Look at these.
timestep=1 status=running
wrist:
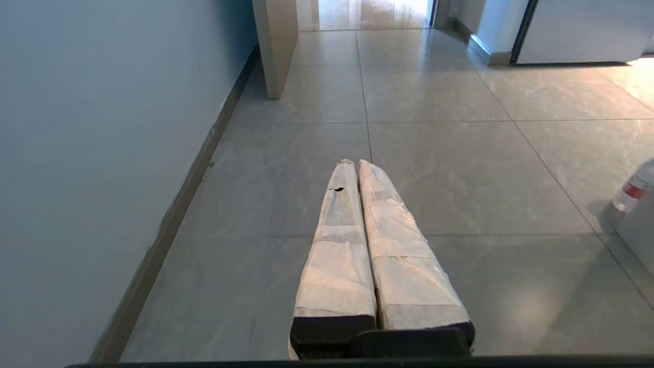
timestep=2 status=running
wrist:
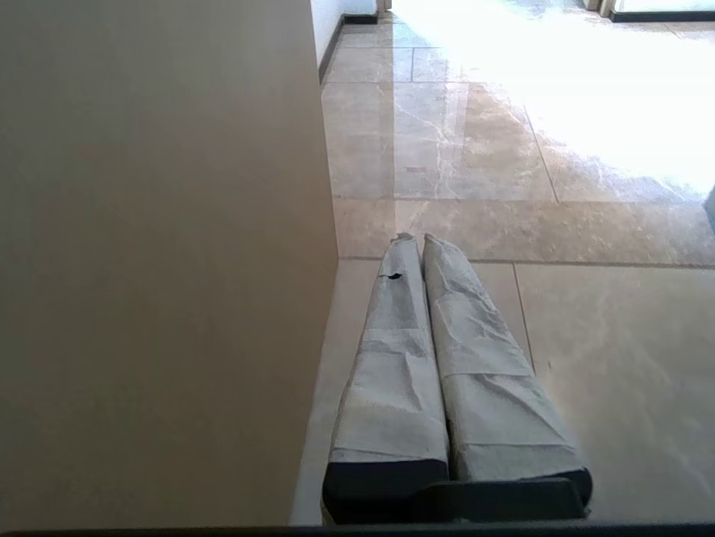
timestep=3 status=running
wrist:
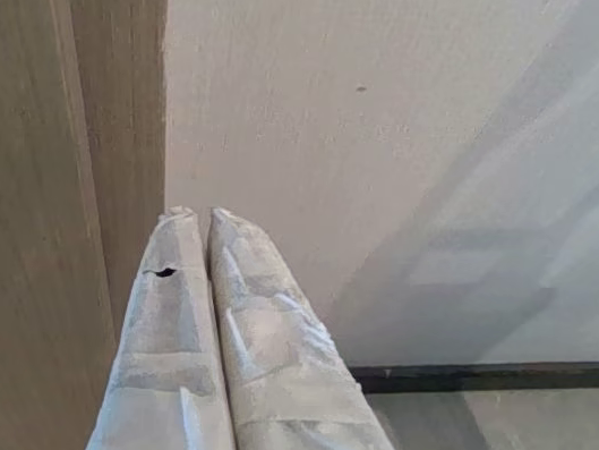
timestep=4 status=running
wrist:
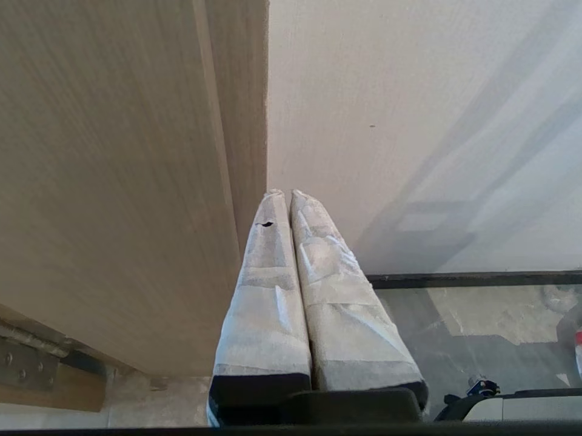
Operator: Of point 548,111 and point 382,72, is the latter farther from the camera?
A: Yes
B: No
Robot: B
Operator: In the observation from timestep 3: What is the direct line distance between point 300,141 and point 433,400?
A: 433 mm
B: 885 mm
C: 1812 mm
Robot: A
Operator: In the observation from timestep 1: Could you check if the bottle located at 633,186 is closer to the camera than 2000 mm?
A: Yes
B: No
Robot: A
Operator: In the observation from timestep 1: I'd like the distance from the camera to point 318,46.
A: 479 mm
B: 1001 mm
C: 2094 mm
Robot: C
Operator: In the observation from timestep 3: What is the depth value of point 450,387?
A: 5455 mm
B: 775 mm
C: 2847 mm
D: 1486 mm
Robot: B
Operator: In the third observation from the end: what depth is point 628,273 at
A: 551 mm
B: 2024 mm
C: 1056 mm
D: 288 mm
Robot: C
